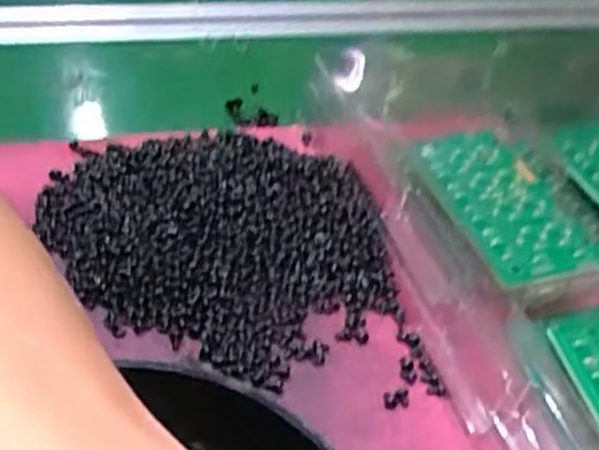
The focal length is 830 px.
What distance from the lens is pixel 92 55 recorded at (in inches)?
18.14

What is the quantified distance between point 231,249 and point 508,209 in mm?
117

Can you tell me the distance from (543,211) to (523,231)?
0.056 feet

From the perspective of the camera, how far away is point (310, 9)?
0.517 m

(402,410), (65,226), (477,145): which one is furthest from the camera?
(477,145)

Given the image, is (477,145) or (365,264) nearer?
(365,264)

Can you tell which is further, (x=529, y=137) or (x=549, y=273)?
(x=529, y=137)

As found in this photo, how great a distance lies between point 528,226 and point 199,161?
139mm

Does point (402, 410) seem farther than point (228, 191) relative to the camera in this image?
No

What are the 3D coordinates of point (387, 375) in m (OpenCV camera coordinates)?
(0.032, 0.055, 0.302)

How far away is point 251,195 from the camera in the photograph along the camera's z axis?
343mm

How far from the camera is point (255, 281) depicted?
323mm

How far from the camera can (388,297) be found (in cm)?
33.2

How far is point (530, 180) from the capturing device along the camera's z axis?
0.366m

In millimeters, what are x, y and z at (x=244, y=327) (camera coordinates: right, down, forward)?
(-21, 39, 309)

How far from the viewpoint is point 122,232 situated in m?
0.326

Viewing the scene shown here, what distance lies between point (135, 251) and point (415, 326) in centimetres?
11.3

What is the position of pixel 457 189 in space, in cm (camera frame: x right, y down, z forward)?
(6.7, -1.4, 35.6)

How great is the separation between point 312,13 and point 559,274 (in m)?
0.261

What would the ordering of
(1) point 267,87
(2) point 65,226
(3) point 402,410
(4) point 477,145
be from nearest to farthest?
(3) point 402,410 < (2) point 65,226 < (4) point 477,145 < (1) point 267,87

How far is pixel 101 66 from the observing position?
0.467 metres

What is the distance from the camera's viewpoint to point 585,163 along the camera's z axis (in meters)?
0.387

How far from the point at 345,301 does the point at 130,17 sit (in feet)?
0.851
